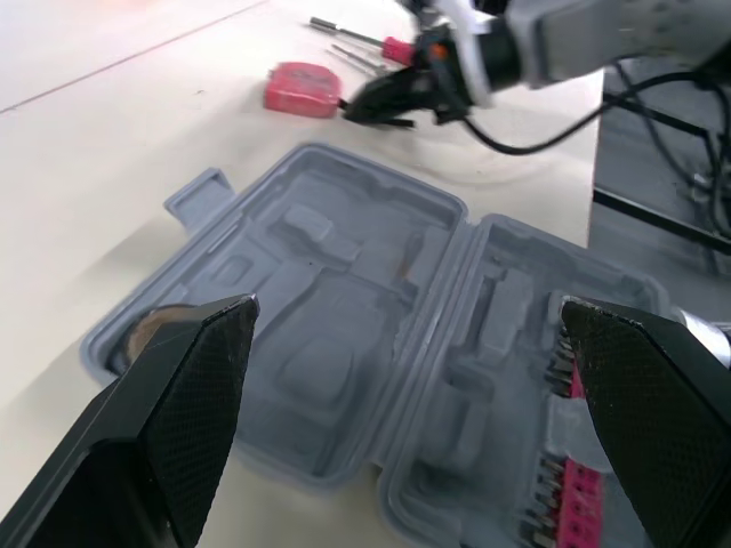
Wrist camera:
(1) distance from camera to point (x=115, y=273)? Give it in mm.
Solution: 221 mm
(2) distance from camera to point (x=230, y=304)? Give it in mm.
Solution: 90 mm
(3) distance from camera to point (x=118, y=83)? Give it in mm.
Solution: 339 mm
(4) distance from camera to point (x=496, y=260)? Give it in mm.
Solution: 264 mm
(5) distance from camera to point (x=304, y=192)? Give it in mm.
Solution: 285 mm
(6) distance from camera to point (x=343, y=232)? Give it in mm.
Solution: 267 mm
